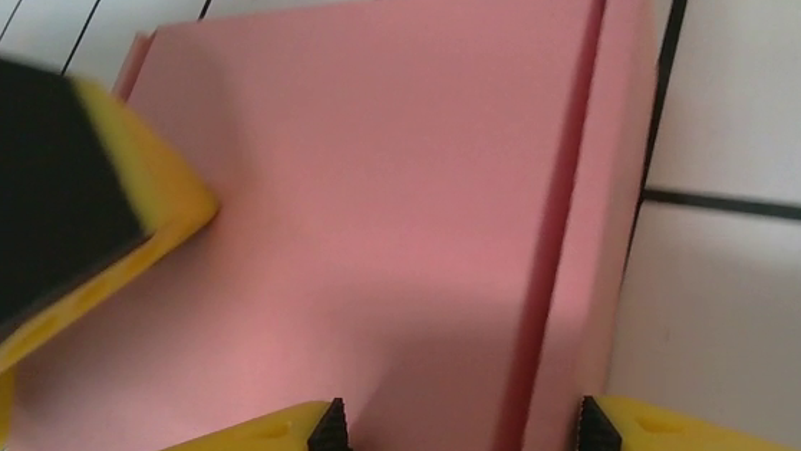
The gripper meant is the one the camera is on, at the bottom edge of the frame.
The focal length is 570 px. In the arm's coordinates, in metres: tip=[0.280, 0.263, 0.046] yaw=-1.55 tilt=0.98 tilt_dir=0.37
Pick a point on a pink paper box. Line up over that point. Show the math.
Pink paper box: at (419, 160)
Going straight down, the gripper lands at: (462, 429)
Gap right in the picture: about -0.004 m
Gap up in the picture: about 0.048 m
Picture right, in the arm's axes = (cos(yaw), sin(yaw)) = (cos(-1.55), sin(-1.55)) = (0.021, -1.000)
Picture up, in the arm's axes = (-sin(yaw), cos(yaw)) = (1.000, 0.021)
Move = gap right * picture right + gap up * picture up = -0.004 * (0.021, -1.000) + 0.048 * (1.000, 0.021) = (0.048, 0.005) m
Target = tip + move = (0.280, 0.263) + (0.048, 0.005) = (0.328, 0.268) m
Distance to move = sqrt(0.048^2 + 0.005^2) = 0.048 m
Lined up to begin with (within 0.02 m)? 0.048 >= 0.02, so no
